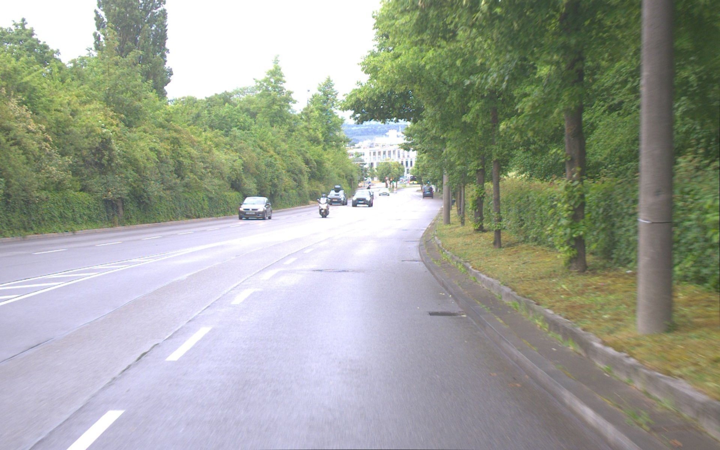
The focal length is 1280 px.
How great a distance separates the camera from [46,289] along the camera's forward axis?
2055cm

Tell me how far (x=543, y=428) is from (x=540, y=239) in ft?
59.7

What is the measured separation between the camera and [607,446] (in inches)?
312

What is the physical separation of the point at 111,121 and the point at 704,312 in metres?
45.8

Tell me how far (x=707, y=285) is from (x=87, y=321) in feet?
24.5

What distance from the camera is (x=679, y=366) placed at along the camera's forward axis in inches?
353

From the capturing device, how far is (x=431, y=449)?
26.2 ft

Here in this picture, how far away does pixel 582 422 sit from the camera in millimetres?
8847

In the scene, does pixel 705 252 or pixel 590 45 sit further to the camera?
pixel 590 45

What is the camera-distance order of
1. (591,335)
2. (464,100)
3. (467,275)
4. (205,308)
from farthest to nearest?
(464,100), (467,275), (205,308), (591,335)

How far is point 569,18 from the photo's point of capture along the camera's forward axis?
17564 mm

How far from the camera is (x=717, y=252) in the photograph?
13075mm

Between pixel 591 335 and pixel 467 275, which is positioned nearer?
pixel 591 335

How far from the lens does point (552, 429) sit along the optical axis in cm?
863

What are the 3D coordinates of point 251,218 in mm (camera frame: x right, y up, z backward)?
(-6326, 115, -76416)

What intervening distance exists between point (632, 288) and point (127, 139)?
146ft

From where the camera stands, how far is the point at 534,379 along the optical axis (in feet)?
36.3

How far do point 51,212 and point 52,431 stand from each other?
39.0 metres

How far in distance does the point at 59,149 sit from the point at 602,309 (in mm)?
38511

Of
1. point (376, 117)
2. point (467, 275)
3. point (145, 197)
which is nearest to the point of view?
point (467, 275)

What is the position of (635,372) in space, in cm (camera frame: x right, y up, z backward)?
(205, -111, -950)

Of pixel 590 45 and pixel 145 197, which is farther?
pixel 145 197

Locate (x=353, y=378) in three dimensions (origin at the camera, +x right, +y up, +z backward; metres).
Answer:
(-0.04, -1.35, -11.05)
